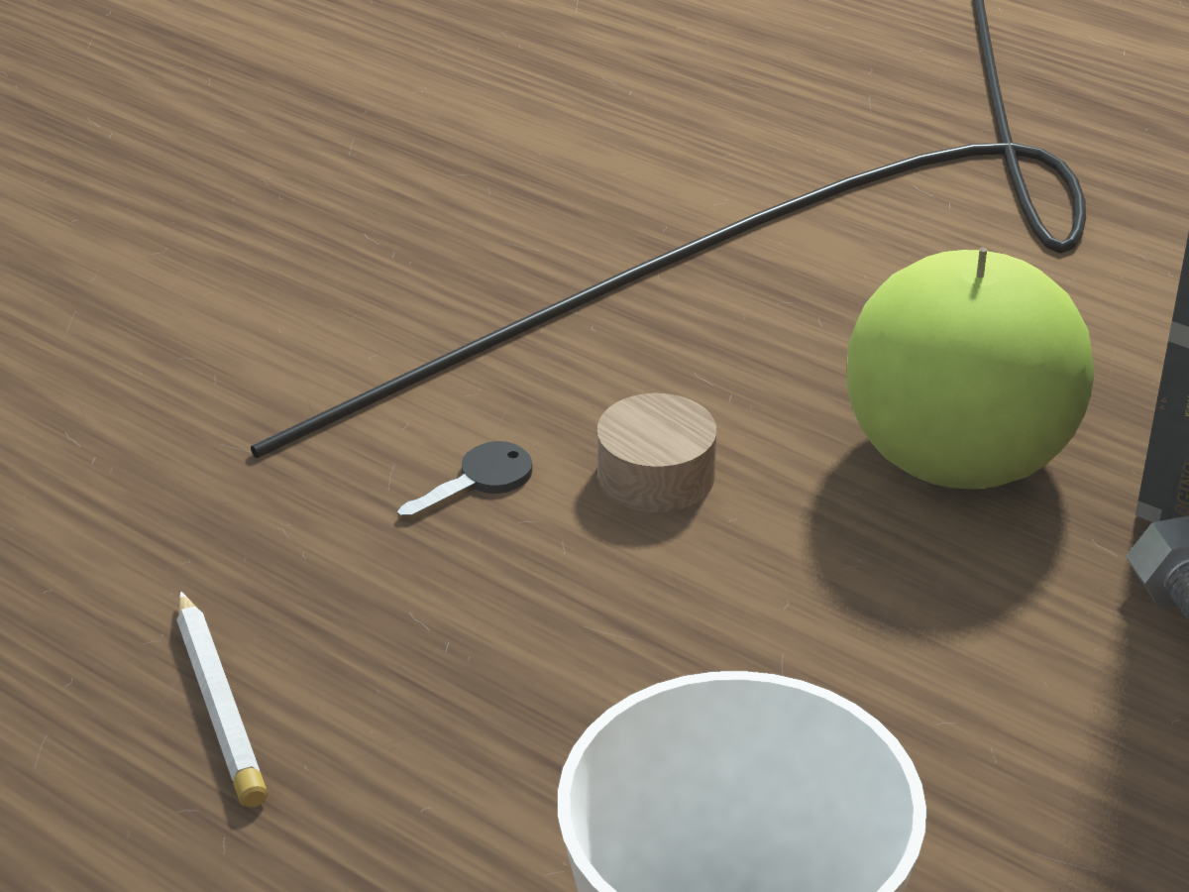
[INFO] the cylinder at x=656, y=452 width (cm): 4.0
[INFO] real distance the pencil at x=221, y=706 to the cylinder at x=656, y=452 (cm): 17.1
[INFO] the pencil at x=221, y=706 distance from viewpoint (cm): 65.7
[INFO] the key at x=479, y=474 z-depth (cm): 75.0
